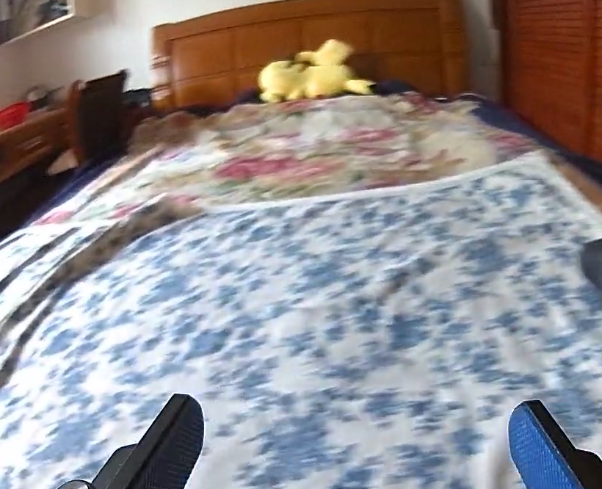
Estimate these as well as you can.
Query: Give me the depth of the blue-flowered quilt located at 338,350. [centimeters] No need to be exact. Leave out the unit.
Result: 47
Query: Give me the depth of the spot at 488,69. [centimeters] No need to be exact. Leave out the unit.
Result: 194
Query: Give me the depth of the spot at 534,34. [centimeters] No need to be exact. Leave out the unit.
Result: 125
Query: Give me the depth of the yellow plush toy located at 312,74. [centimeters] No need to be exact. Leave out the unit.
Result: 180
Query: Give me the depth of the spot at 511,123. [centimeters] No need to be exact. Leave out the unit.
Result: 124
Query: Give me the depth of the spot at 586,208. [centimeters] No need to be exact. Leave out the unit.
Result: 60
Query: Camera-wise, the spot at 522,360 or the spot at 169,26, which is closer?
Result: spot at 522,360
